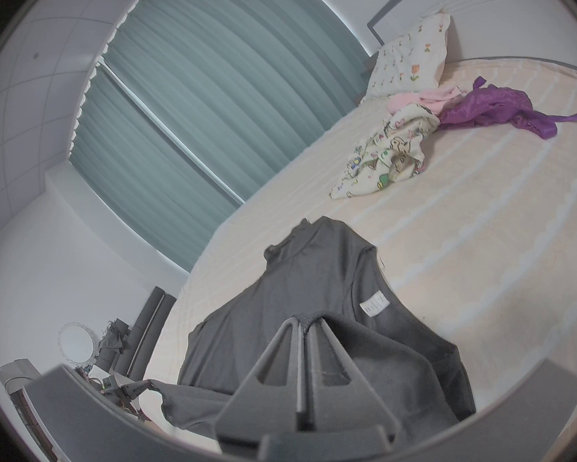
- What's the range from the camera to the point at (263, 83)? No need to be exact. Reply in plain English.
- I'd estimate 117 centimetres.
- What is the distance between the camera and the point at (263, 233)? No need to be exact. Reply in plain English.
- The camera is 64 centimetres from the point at (263, 233).
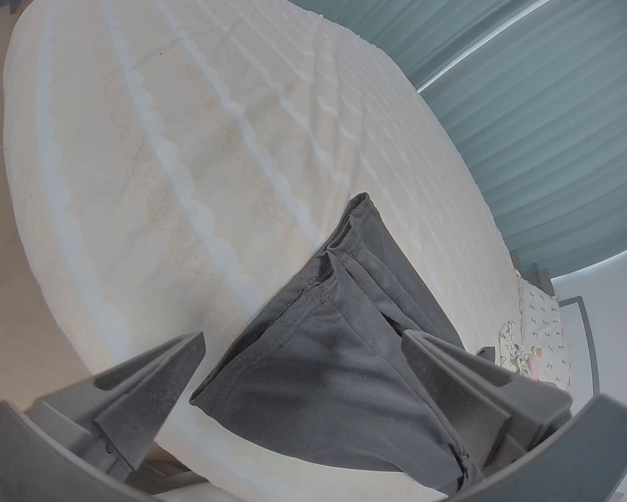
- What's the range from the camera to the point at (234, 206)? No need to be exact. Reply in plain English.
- I'd estimate 15 centimetres.
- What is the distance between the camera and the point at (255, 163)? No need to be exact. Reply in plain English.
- The camera is 17 centimetres from the point at (255, 163).
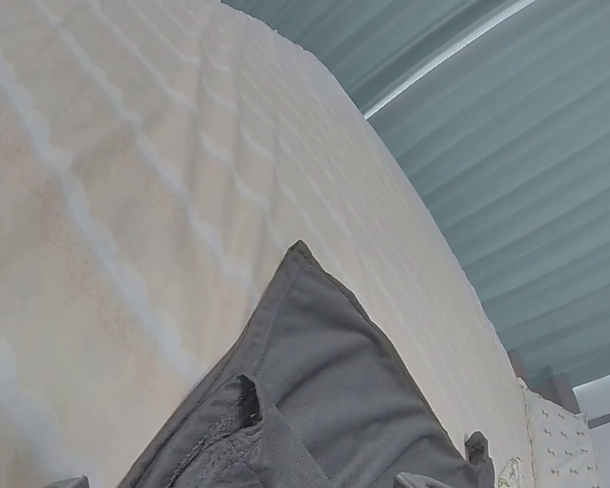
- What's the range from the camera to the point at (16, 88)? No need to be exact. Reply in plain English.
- I'd estimate 16 centimetres.
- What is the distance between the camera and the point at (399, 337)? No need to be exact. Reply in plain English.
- The camera is 39 centimetres from the point at (399, 337).
